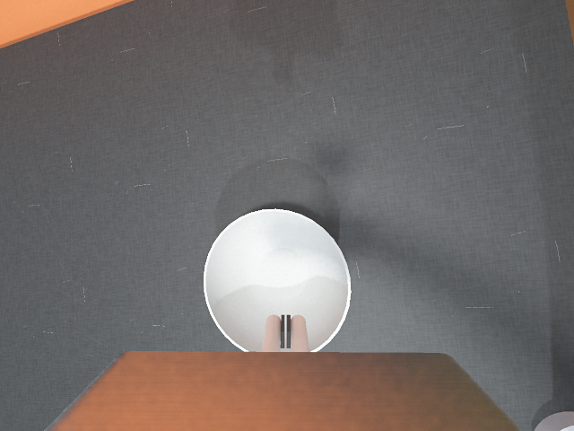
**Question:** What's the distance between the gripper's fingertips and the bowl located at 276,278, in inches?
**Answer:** approx 7.7 in

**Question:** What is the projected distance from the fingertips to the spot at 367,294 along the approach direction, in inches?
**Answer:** 6.6 in in the pointing direction.

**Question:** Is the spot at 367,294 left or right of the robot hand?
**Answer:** From what I can see, right.

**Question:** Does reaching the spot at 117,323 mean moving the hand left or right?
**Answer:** It's left for the spot at 117,323.

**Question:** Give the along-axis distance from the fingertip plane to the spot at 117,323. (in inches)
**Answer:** Still 9.0 in.

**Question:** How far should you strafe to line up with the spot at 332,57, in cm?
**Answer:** 6.4 cm to the right or so.

